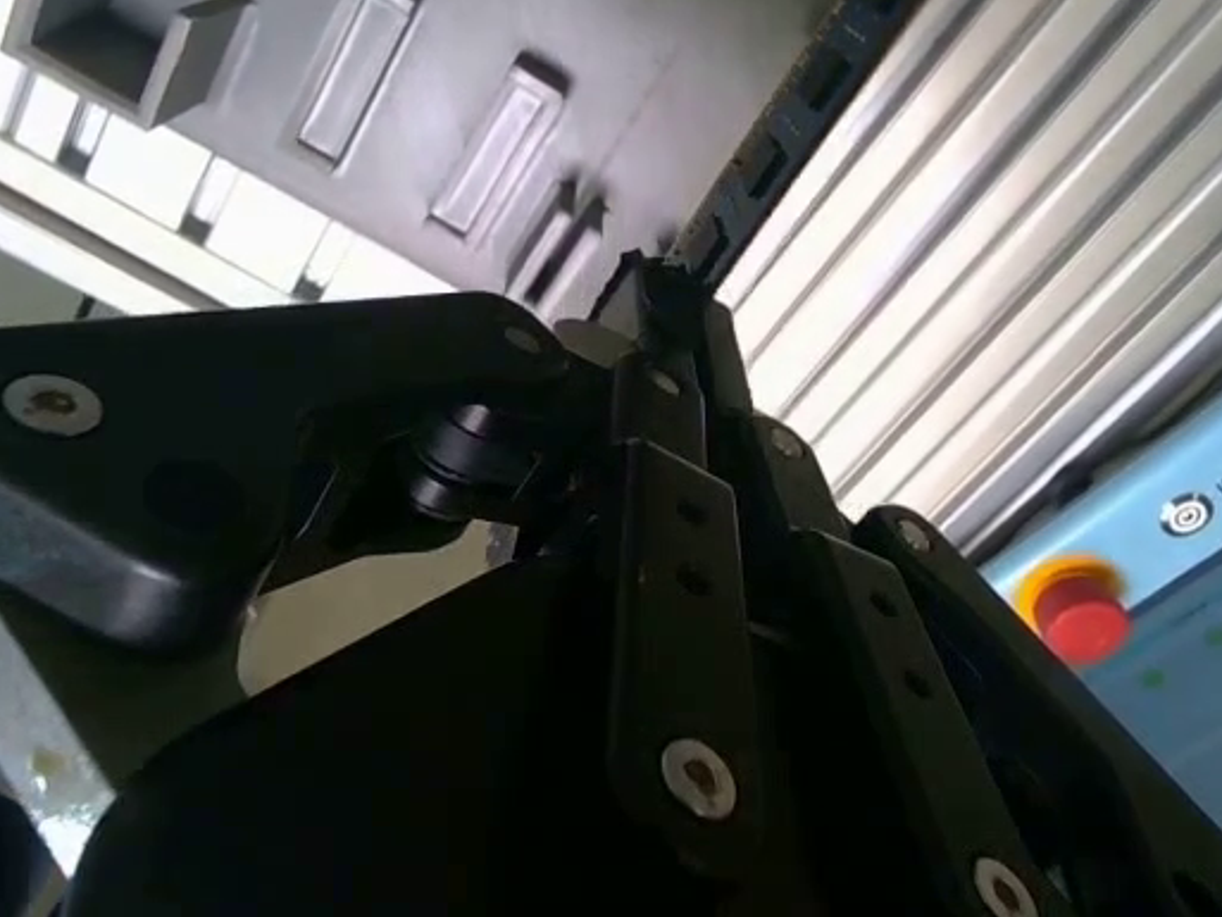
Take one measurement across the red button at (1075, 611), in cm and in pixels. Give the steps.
Physical size ≈ 3.0 cm
Edge pixels: (1056, 584), (1107, 656)
Apparent size = sqrt((1107 - 1056)^2 + (656 - 584)^2) = 88 px
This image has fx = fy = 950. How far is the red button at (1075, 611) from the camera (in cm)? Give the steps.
Distance = focal length * physical size / apparent size = 950 * 3.0 / 88 = 32.4 cm
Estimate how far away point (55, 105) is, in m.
0.281
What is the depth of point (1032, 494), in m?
0.352
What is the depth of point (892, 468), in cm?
34.6
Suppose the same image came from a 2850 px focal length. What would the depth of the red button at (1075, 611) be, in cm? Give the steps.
Distance = focal length * physical size / apparent size = 2850 * 3.0 / 88 = 97.2 cm
